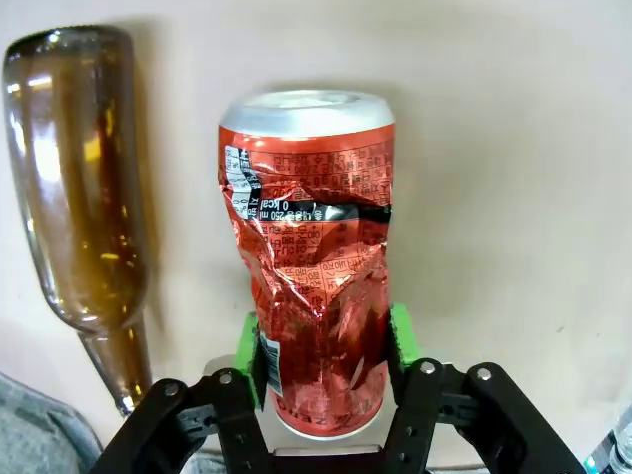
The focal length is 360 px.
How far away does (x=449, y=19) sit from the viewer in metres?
0.108

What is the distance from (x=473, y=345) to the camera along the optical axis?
165mm

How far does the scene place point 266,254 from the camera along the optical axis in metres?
0.104

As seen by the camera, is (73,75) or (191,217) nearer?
(73,75)

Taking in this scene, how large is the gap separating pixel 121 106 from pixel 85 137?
1.9 cm

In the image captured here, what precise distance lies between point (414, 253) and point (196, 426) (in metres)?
0.106

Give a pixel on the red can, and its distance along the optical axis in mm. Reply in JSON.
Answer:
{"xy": [317, 246], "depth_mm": 102}

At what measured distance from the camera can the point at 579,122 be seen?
0.384ft

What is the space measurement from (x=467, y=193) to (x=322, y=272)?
0.234 ft

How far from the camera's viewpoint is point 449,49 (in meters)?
0.113

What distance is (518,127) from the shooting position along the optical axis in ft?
0.399

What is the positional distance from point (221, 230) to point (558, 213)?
14.7 cm

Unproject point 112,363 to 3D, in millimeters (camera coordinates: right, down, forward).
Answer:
(-93, 57, 142)

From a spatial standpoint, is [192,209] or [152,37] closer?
[152,37]

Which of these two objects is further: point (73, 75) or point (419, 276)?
point (419, 276)

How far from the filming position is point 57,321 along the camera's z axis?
0.188 m

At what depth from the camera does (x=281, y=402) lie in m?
0.128

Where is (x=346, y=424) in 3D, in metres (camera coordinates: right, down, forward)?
(0.012, 0.073, 0.129)
